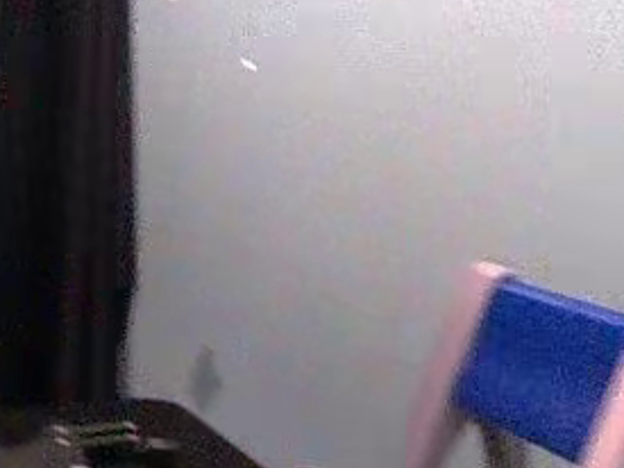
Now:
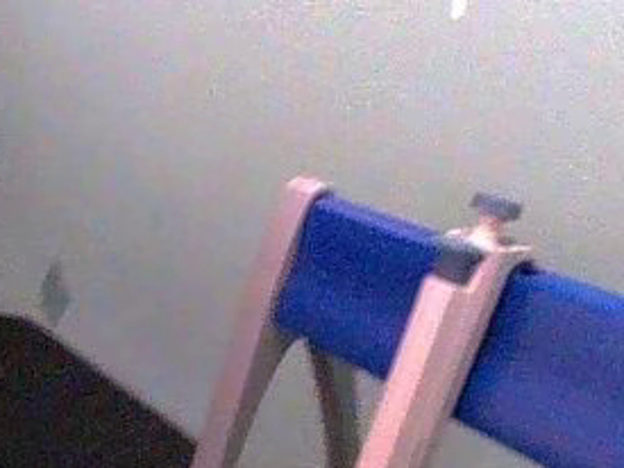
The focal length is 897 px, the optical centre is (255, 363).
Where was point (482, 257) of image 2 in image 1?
out of view
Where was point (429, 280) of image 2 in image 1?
out of view
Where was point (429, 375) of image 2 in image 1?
out of view
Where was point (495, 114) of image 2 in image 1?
out of view
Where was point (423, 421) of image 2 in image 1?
out of view
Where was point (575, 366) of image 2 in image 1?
out of view
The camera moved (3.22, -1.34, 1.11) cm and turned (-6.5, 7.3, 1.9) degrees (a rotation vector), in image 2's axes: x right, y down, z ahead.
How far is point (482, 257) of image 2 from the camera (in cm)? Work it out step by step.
In image 1: out of view, so can't triangulate
Depth by eye ≈ 32.8 cm
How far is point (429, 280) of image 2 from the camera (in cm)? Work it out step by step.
In image 1: out of view, so can't triangulate
Depth by eye ≈ 33.7 cm
